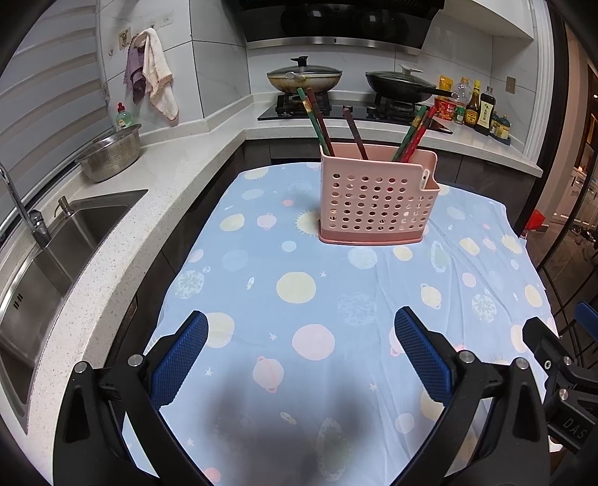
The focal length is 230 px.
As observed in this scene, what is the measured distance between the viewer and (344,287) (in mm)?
303

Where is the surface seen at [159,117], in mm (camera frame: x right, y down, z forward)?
(-524, -465, 648)

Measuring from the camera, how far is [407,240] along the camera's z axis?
357 millimetres

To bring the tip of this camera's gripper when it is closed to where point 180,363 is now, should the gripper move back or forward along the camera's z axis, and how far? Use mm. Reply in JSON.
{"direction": "back", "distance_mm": 54}

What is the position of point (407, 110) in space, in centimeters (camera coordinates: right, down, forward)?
(47.0, -57.1, 79.8)

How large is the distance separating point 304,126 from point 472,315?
26.47 inches

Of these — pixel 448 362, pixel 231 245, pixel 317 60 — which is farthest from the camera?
pixel 317 60

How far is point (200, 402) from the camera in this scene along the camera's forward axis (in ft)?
0.635

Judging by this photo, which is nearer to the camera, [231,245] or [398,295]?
[398,295]

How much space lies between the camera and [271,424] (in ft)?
0.590

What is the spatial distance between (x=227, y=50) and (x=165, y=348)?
1.098 metres

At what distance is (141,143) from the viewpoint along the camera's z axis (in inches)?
27.92

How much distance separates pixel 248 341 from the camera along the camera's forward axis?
25.2 centimetres

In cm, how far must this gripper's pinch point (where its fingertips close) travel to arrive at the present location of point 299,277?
18.7

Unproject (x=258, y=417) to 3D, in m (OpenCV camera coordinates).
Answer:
(-0.043, 0.182, 0.185)

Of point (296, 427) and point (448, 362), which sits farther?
point (296, 427)

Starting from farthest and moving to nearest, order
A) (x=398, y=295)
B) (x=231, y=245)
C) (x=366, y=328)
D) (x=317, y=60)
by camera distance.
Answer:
1. (x=317, y=60)
2. (x=231, y=245)
3. (x=398, y=295)
4. (x=366, y=328)

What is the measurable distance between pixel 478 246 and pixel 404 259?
179 millimetres

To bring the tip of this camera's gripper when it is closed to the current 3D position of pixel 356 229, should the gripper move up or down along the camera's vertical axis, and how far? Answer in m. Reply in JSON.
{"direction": "up", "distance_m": 0.055}

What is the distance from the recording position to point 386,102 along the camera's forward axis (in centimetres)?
81.5

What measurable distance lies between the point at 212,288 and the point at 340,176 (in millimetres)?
233

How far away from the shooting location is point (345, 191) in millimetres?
301

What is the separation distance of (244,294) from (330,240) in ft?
0.518

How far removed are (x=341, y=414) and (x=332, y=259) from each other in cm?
21.6

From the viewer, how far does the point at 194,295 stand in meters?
0.297

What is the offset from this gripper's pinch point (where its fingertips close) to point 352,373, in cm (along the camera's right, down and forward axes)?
(5.8, 10.9, 8.8)
